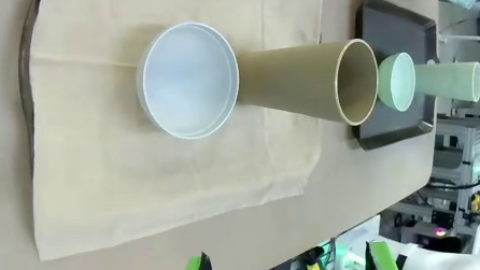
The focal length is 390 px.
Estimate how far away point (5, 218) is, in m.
0.301
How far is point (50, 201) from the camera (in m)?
0.321
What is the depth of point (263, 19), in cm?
51.6
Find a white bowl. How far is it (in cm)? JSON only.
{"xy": [187, 74], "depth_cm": 41.3}
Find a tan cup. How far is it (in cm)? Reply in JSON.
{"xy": [326, 81], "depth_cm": 35.9}
